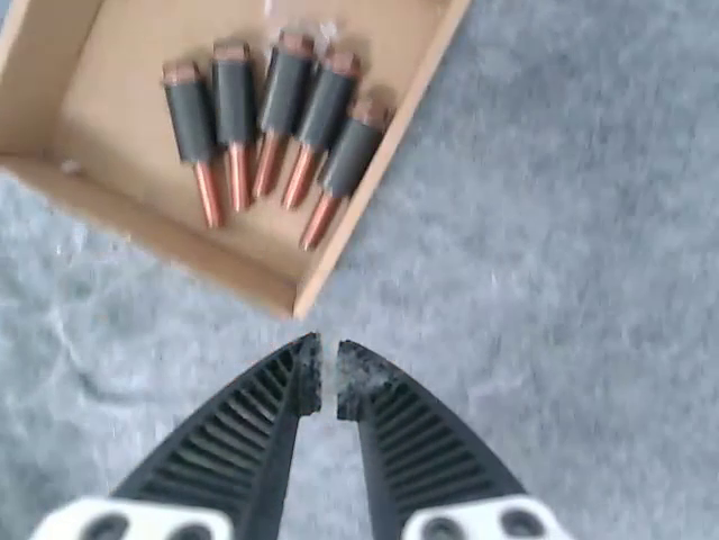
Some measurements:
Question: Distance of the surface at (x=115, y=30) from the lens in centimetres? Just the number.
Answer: 23.6

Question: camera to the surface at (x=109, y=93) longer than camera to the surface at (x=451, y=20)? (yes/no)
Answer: Yes.

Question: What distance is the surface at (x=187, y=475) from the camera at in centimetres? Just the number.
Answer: 8.3

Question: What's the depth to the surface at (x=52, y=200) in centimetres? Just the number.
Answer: 22.0

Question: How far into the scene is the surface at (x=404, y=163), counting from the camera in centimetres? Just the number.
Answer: 24.3

